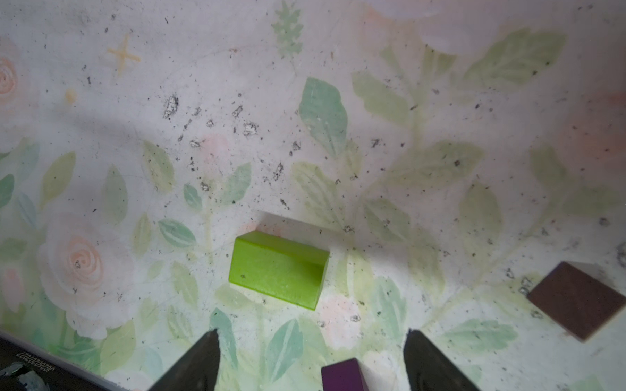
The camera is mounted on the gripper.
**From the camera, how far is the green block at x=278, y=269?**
14.5 centimetres.

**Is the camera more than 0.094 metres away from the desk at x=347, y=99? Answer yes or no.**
Yes.

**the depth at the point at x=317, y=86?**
16.6 centimetres.

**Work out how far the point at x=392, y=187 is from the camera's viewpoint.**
15.7 centimetres.

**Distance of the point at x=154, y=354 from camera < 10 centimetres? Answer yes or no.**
No.

